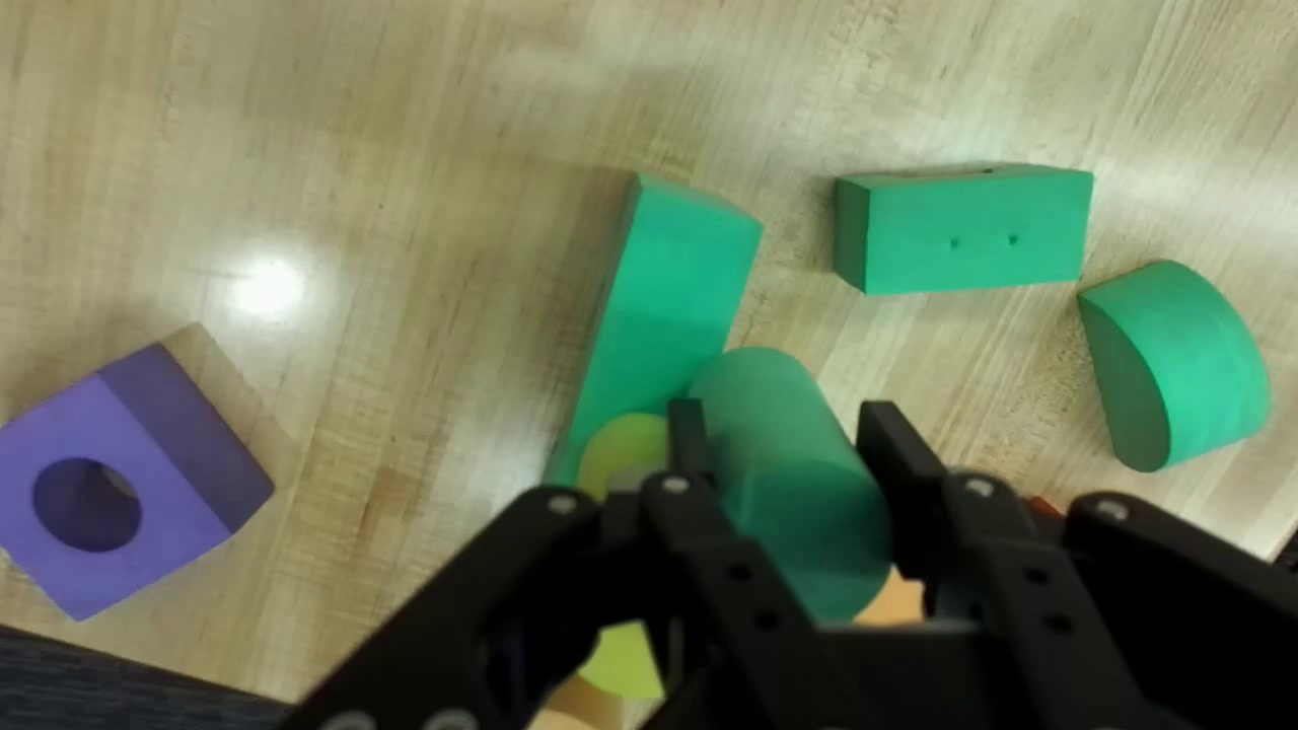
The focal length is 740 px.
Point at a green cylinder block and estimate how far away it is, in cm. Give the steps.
Position in the image: (1173, 348)
Edges: (1142, 267), (1204, 452)
Apparent size = sqrt((1204 - 1142)^2 + (452 - 267)^2) = 195 px
True size: about 7.3 cm
Depth = focal length * true size / apparent size = 740 * 7.3 / 195 = 27.7 cm
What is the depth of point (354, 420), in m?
0.308
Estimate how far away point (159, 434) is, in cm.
27.3
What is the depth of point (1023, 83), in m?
0.273
